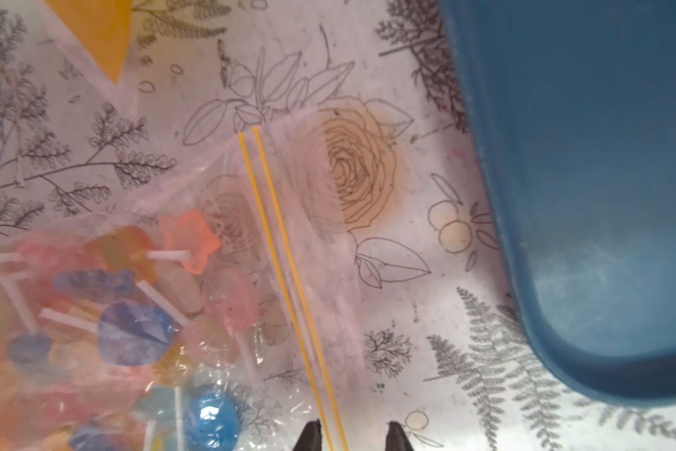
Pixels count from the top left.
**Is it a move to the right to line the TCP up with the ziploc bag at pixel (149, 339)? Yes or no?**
no

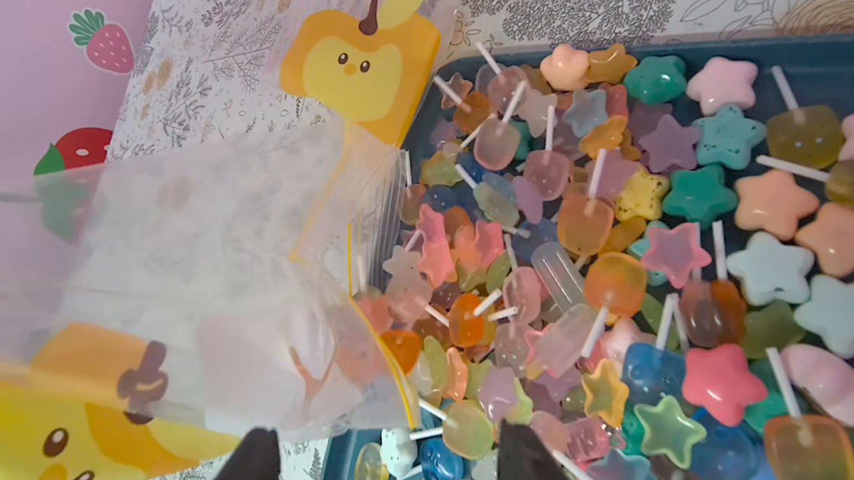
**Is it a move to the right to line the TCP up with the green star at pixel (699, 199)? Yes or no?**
yes

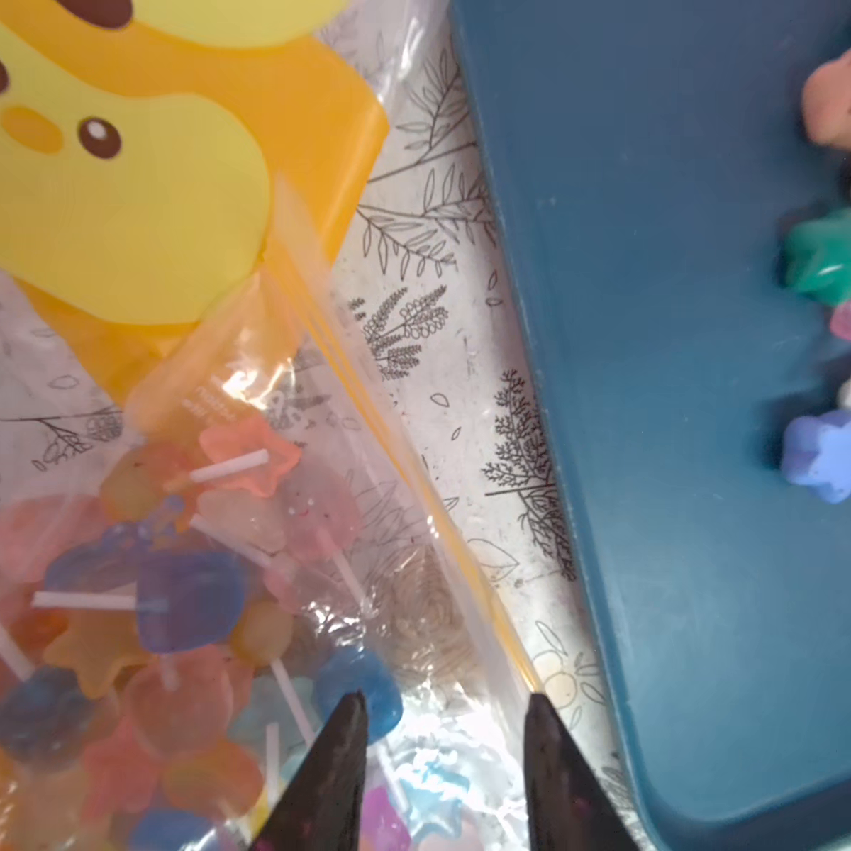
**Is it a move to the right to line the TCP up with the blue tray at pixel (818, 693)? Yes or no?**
yes

